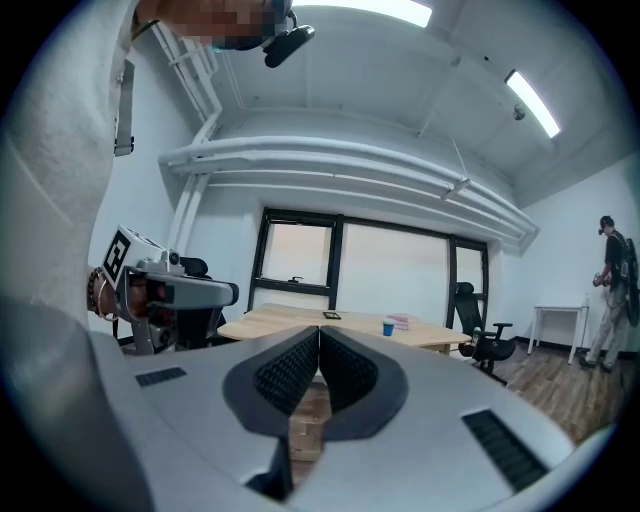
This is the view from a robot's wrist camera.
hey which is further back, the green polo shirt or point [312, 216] Not visible.
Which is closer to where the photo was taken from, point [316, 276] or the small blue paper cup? small blue paper cup
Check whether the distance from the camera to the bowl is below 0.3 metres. Can't see any bowl.
